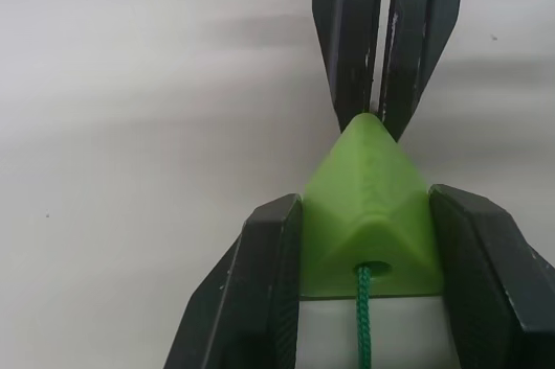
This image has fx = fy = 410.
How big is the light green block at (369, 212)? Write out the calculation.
Physical size ~ 4.2 cm
Edges: (366, 113), (372, 297)
Size in pixels = sqrt((372 - 366)**2 + (297 - 113)**2) = 184 px
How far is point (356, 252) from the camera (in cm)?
8.0
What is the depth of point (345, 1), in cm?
9.4
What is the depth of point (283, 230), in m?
0.07
